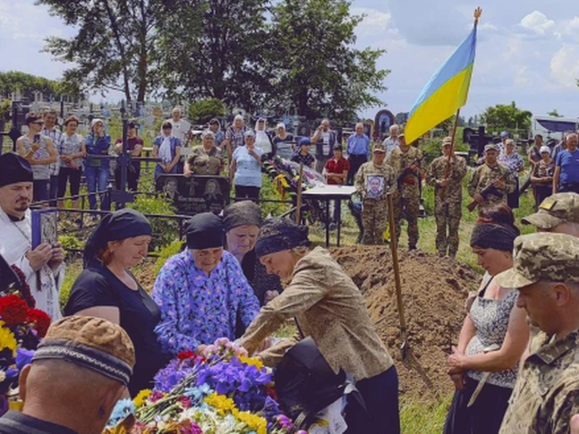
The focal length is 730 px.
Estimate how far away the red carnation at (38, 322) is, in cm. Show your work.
Endpoints: (29, 308), (44, 335)
True size ≈ 12.0 cm
Size in pixels = √((44 - 29)² + (335 - 308)²) = 31 px
Distance = focal length · true size / size in pixels = 730 · 12.0 / 31 = 282.6 cm
